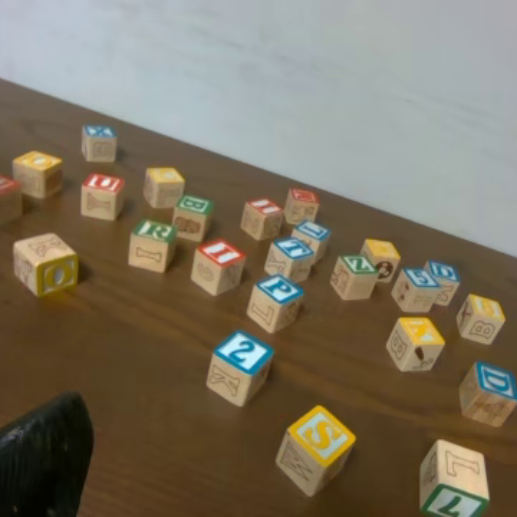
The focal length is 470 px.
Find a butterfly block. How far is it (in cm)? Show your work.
Position in the image: (490, 397)
Edge pixels: (480, 422), (498, 368)
Size in the image = sqrt((498 - 480)^2 + (422 - 368)^2) = 57 px
Physical size ≈ 4.1 cm
Distance from the camera = focal length * physical size / size in the image = 470 * 4.1 / 57 = 33.8 cm
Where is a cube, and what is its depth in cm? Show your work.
Position in the image: (43, 256)
Edge pixels: (14, 272), (77, 256)
Size in the image = sqrt((77 - 14)^2 + (272 - 256)^2) = 65 px
Physical size ≈ 4.3 cm
Distance from the camera = focal length * physical size / size in the image = 470 * 4.3 / 65 = 31.1 cm
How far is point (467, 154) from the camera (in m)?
0.564
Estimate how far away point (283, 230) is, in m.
0.493
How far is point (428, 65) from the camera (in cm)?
52.8
